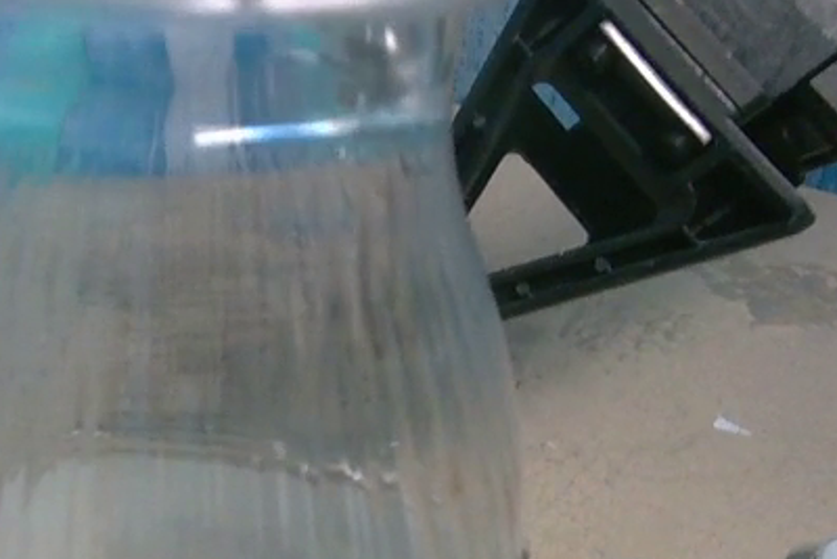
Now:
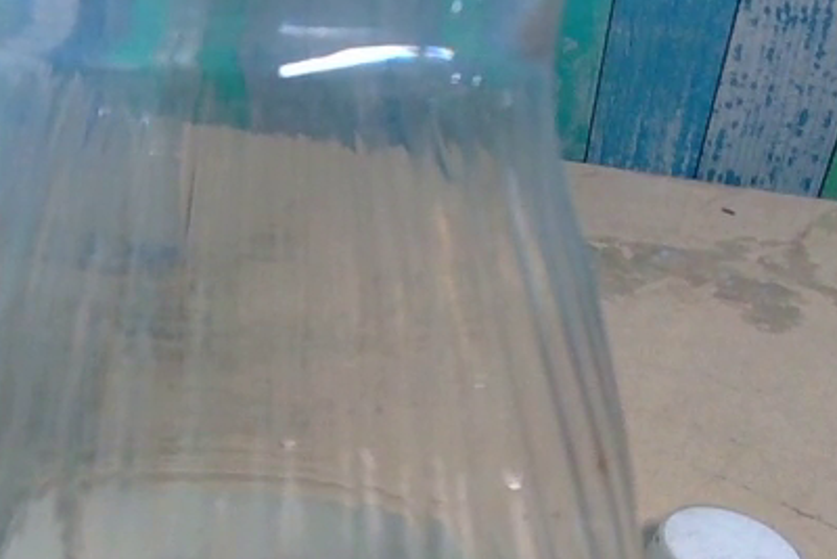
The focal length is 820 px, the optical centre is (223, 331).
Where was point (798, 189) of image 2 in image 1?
out of view
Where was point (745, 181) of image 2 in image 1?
out of view
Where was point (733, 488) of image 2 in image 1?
out of view
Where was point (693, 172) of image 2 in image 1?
out of view
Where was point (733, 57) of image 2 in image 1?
out of view
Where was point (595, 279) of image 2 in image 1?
[789, 304]
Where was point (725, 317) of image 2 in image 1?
out of view
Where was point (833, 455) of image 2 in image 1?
out of view
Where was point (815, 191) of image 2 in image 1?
out of view
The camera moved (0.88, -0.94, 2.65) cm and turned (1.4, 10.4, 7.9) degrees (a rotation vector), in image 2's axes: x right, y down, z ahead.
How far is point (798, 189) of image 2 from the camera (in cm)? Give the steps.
In image 1: out of view, so can't triangulate
Depth by eye ≈ 58.8 cm
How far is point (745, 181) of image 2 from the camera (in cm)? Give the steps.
In image 1: out of view, so can't triangulate
Depth by eye ≈ 60.5 cm
